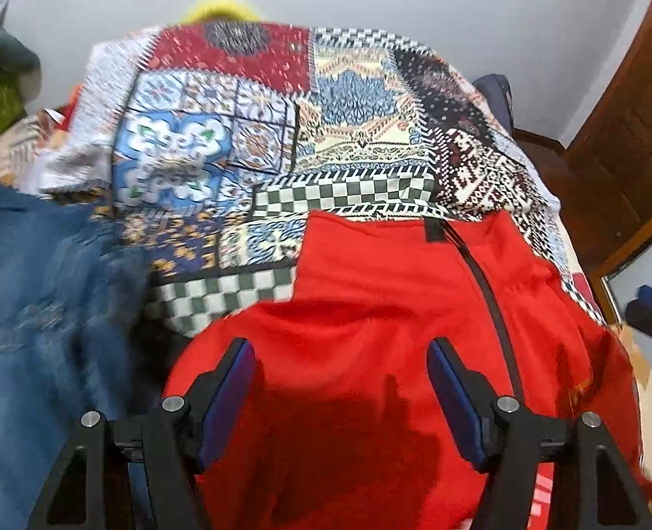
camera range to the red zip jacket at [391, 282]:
204 millimetres
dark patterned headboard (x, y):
No dark patterned headboard visible
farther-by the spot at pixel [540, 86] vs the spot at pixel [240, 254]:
948 millimetres
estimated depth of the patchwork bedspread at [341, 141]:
353 millimetres
